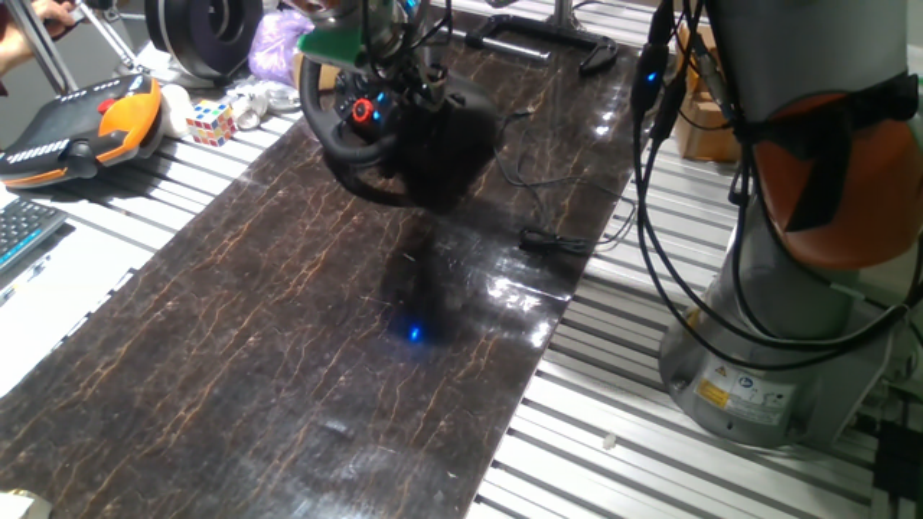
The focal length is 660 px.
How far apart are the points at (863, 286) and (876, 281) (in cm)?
0.9
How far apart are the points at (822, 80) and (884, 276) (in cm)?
15.3
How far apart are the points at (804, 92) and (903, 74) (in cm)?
6.0
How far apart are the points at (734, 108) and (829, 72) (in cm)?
7.7
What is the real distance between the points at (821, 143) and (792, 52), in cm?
6.6
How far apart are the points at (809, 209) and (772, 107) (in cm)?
7.9
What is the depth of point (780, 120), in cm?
47.4
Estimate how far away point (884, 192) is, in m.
0.46
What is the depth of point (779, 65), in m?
0.46
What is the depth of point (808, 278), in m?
0.52
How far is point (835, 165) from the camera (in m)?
0.46
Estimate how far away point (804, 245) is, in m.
0.50
